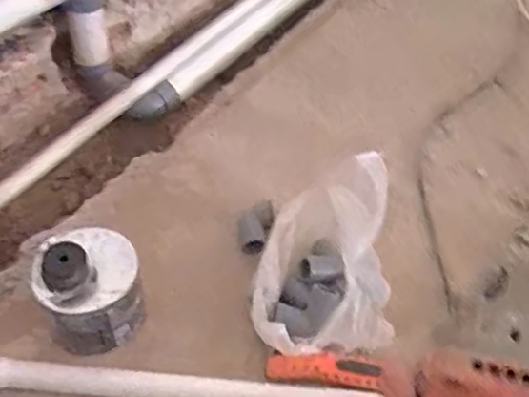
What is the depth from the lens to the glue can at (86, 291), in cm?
64.2
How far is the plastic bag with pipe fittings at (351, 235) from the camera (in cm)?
69.2
